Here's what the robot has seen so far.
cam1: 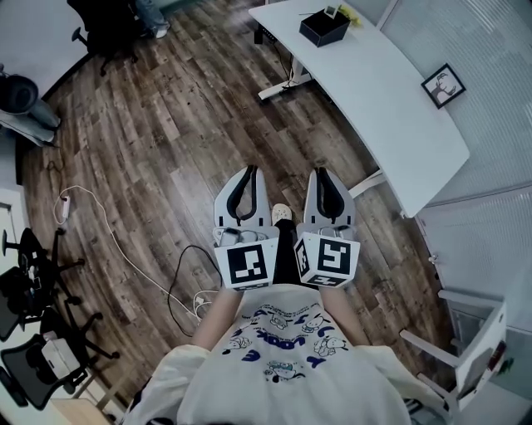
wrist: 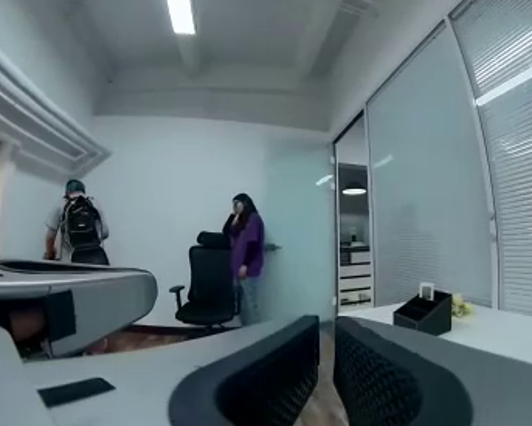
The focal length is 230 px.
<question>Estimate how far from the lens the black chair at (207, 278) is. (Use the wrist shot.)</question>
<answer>2.44 m</answer>
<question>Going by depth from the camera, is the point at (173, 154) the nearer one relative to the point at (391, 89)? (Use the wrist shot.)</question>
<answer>No</answer>
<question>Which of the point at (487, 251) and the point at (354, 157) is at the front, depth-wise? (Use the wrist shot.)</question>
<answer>The point at (487, 251)</answer>
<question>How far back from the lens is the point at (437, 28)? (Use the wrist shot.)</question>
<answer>0.91 m</answer>
